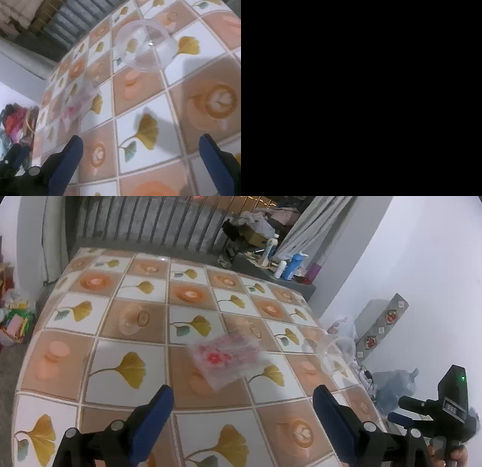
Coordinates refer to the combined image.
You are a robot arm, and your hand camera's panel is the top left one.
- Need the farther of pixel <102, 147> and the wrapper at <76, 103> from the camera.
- The wrapper at <76, 103>
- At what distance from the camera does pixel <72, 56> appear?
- 56.7cm
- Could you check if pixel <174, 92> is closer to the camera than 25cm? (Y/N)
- Y
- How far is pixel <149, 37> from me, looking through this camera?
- 28.1cm
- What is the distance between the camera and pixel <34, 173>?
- 7.4cm
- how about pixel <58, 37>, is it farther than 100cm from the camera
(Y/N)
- Y
